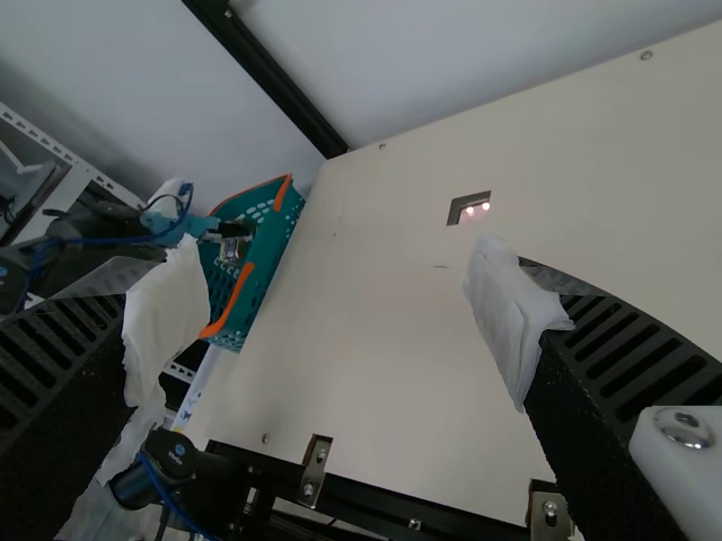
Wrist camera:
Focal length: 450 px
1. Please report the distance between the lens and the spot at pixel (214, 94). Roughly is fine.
95 cm
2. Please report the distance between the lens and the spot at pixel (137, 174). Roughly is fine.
134 cm
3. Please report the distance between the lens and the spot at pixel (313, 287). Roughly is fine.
75 cm
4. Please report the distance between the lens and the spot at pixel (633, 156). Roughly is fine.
51 cm
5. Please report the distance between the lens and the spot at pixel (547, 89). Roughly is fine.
65 cm
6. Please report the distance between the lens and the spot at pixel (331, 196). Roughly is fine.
87 cm
